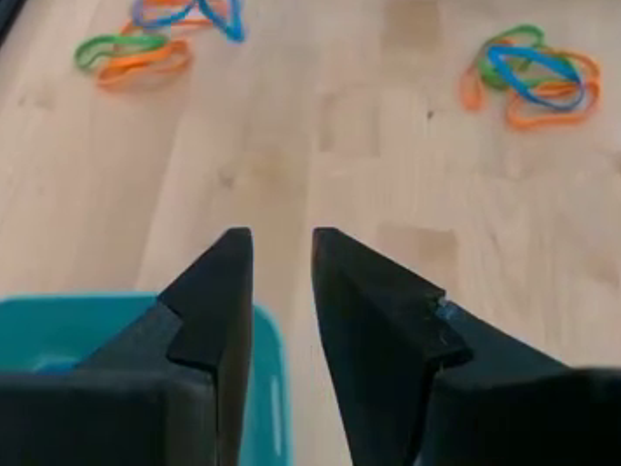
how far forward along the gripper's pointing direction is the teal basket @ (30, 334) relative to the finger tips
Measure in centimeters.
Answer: 14.4 cm.
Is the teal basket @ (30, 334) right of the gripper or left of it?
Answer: Left.
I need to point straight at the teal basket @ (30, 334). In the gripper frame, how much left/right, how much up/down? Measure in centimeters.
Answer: Left by 11.3 cm, down by 12.4 cm.
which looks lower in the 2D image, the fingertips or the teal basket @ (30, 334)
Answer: The teal basket @ (30, 334).
